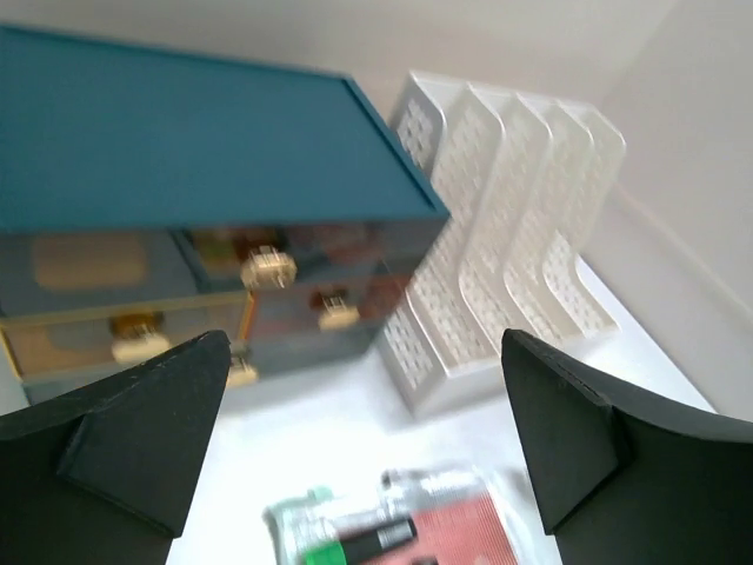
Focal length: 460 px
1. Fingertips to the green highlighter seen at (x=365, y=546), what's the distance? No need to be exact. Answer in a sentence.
That's about 13 inches.
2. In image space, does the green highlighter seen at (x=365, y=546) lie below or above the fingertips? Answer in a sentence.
In the image, the green highlighter seen at (x=365, y=546) is below the fingertips.
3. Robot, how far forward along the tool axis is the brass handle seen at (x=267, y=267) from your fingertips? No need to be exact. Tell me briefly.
About 5 inches along the axis.
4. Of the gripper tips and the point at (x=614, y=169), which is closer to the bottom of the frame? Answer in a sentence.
The gripper tips are nearer the bottom of the frame than the point at (x=614, y=169).
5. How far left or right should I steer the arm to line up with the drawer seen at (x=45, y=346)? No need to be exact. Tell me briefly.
From here, 9 inches to the left.
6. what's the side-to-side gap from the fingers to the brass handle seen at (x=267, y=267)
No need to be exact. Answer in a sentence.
My estimate is 3 inches to the left.
